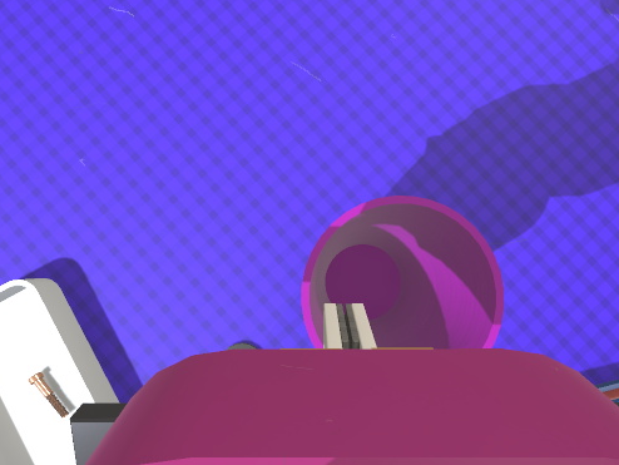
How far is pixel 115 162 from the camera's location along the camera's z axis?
27.2 cm

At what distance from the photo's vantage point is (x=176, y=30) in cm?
27.8

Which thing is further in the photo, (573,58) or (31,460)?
(573,58)

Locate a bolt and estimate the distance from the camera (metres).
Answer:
[48,394], 0.253 metres

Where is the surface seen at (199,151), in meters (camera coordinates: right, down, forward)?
(-0.070, -0.052, 0.273)

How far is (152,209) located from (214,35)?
0.396 ft

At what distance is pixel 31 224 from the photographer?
0.880ft

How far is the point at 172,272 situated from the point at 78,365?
73mm

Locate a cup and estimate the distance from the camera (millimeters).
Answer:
(407, 276), 252 millimeters

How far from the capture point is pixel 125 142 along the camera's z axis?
10.74 inches

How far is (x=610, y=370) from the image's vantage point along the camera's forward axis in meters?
0.268

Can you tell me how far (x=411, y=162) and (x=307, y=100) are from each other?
7.8cm

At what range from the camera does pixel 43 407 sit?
10.16 inches

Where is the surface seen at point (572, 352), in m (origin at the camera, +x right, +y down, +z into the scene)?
(0.165, 0.076, 0.268)

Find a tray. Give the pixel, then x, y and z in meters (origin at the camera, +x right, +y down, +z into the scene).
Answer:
(29, 352), at (-0.172, 0.074, 0.260)

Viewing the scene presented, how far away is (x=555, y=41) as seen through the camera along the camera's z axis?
0.924ft

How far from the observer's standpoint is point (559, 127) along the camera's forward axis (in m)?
0.278

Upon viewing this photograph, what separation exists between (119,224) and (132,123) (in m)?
0.066
